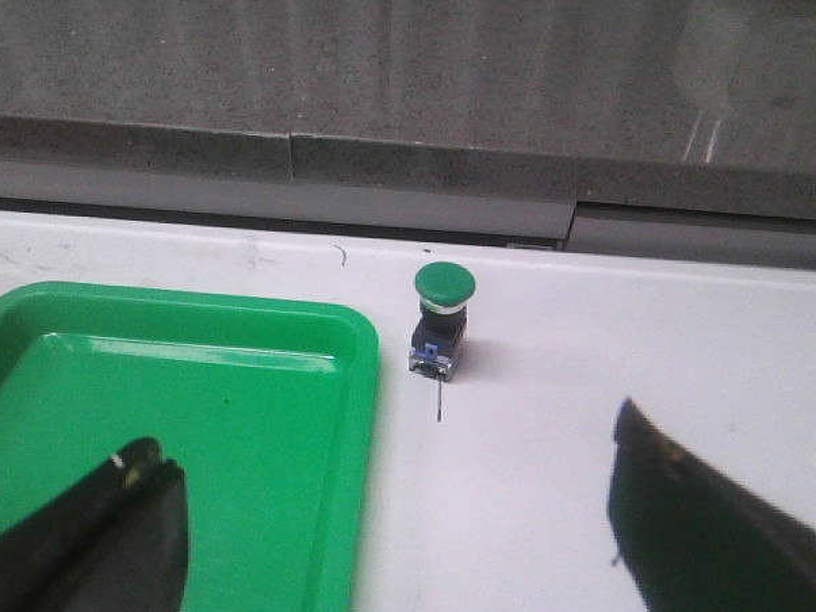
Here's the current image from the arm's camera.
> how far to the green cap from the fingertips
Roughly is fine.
30 centimeters.
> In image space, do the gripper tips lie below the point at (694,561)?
No.
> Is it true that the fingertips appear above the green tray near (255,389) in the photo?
No.
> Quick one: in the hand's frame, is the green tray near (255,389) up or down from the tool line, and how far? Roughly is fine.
14 centimeters down.
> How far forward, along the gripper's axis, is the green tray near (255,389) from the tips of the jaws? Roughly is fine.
29 centimeters.
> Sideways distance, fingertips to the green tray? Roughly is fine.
9 centimeters to the left.
